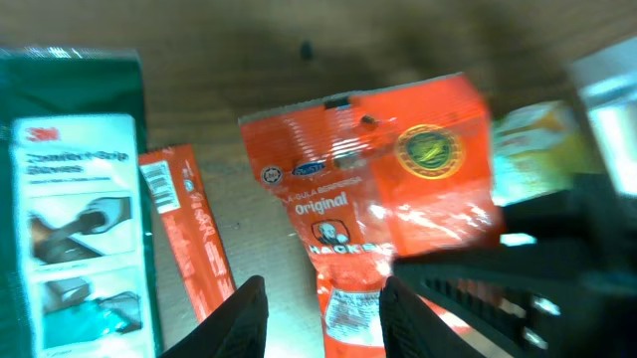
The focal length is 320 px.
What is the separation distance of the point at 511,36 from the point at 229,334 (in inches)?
13.58

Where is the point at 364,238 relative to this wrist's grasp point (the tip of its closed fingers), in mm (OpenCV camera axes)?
(21, -7, 51)

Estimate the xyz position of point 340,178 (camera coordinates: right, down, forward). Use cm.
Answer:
(0.9, 0.0, 14.0)

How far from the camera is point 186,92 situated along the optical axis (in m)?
0.220

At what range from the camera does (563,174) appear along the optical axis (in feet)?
0.746

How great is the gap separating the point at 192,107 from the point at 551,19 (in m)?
0.343

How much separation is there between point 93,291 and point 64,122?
10.2cm

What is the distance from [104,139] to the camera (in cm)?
19.7

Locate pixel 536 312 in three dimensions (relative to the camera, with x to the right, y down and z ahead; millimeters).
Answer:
(87, 54, 130)

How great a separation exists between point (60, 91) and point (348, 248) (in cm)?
19.8

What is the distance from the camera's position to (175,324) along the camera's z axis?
0.686ft

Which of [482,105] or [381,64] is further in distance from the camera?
[381,64]

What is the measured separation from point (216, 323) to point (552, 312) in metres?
0.126

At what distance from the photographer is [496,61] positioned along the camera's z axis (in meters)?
0.290

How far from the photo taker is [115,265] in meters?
0.193

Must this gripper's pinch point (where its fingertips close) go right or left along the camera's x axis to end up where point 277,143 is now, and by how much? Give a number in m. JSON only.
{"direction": "left", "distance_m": 0.018}

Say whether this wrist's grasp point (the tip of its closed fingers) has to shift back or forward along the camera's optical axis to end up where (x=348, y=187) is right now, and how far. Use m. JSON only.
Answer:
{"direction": "forward", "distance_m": 0.045}

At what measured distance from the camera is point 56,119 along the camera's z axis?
0.191 m

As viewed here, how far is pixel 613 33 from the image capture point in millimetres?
332

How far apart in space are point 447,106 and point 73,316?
0.232m

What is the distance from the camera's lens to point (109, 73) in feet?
0.678

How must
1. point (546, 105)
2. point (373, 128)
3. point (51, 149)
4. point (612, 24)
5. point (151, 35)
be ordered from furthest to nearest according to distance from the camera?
point (612, 24) → point (546, 105) → point (151, 35) → point (51, 149) → point (373, 128)

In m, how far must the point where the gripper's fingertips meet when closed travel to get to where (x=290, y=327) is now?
0.153

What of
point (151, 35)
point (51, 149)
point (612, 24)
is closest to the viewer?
point (51, 149)

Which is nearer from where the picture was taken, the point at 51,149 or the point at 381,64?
the point at 51,149

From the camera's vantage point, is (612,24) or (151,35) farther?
(612,24)

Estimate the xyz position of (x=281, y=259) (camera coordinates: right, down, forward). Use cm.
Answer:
(-2.8, 5.7, 23.0)
